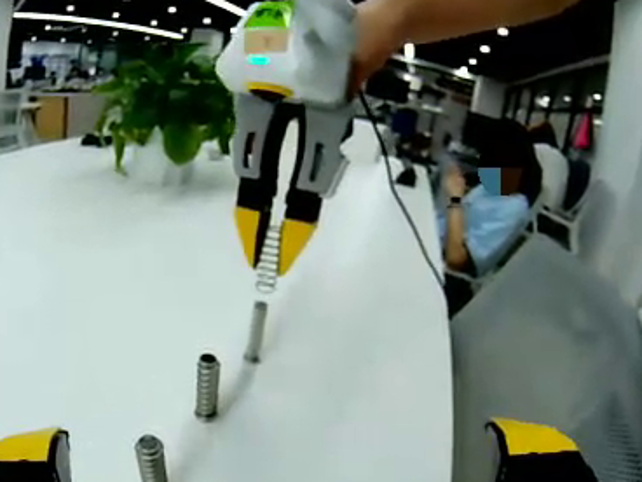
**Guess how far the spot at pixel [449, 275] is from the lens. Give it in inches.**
43.1

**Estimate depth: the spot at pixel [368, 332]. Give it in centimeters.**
39.6

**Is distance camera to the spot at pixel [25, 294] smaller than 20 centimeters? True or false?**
False

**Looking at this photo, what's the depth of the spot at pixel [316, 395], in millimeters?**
293

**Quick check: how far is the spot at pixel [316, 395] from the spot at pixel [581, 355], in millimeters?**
245

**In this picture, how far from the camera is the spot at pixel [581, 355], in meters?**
0.260

